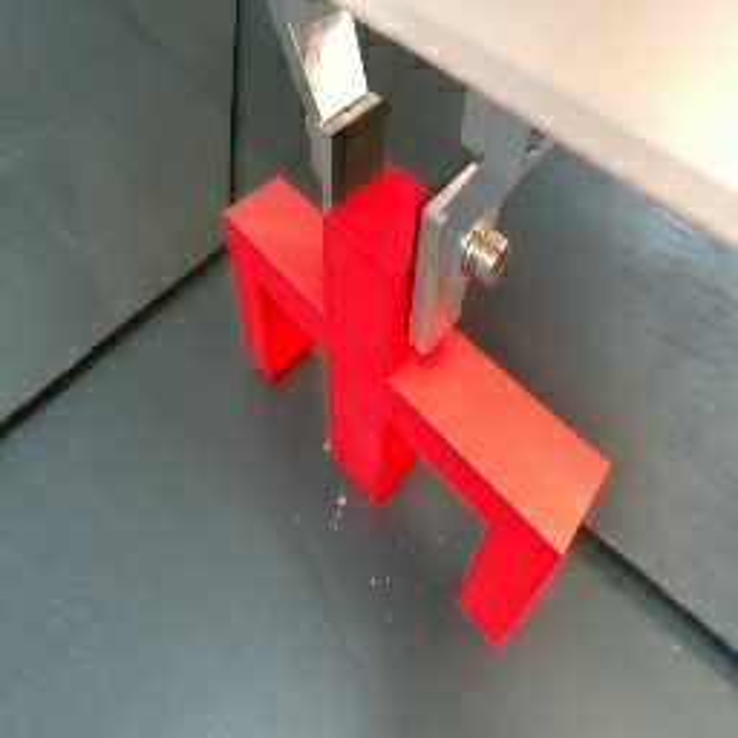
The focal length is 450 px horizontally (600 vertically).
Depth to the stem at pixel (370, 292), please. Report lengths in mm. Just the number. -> 138
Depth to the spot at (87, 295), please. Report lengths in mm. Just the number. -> 237
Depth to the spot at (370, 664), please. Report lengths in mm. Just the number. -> 171
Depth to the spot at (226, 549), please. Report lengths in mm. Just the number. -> 192
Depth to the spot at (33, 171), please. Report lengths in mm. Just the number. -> 222
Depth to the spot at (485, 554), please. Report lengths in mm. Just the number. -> 154
